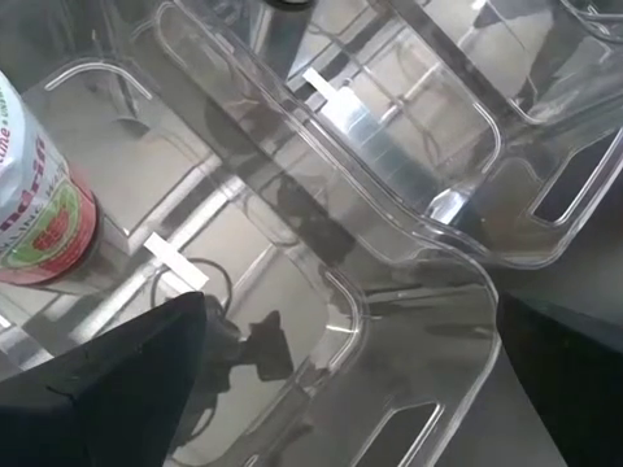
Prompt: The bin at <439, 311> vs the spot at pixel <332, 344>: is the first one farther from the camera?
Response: No.

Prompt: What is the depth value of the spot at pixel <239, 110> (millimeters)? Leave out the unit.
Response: 255

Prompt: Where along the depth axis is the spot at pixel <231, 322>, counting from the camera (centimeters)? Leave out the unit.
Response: 23.4

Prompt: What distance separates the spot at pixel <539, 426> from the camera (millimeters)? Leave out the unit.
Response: 277

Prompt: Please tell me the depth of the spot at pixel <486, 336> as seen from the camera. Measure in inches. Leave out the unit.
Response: 6.3

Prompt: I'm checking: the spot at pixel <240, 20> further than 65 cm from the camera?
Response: No.

